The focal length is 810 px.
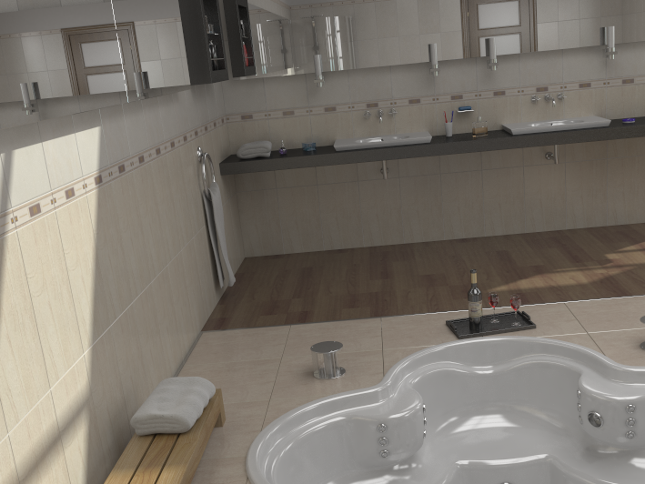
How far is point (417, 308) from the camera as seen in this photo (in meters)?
4.50

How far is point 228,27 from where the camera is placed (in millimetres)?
5690

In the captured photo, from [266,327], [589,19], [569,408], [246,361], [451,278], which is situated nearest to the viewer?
[569,408]

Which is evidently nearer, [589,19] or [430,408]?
[430,408]

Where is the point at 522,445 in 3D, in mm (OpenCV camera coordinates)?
(921, 935, 3637)

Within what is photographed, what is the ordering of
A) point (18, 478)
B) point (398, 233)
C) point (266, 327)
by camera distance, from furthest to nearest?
point (398, 233), point (266, 327), point (18, 478)

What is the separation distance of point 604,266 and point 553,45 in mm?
1648

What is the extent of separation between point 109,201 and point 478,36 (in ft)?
10.8

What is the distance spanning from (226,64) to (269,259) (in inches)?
57.6

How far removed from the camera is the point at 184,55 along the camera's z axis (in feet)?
14.4

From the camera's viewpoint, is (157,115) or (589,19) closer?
(157,115)

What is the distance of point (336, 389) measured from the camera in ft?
11.5

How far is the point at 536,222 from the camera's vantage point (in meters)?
5.96

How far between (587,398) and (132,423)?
6.09ft

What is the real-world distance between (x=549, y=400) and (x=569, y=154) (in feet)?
8.54

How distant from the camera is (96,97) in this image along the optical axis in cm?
295

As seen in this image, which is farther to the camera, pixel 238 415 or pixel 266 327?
pixel 266 327

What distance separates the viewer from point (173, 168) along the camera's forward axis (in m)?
4.26

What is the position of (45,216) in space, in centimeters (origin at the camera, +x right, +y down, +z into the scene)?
(-88, -8, 261)

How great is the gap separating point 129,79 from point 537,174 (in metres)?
3.45

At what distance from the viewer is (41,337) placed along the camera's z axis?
8.12 ft

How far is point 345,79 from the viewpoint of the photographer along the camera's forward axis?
19.0 ft

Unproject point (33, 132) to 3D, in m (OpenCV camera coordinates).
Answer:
(-0.90, -0.34, 2.58)
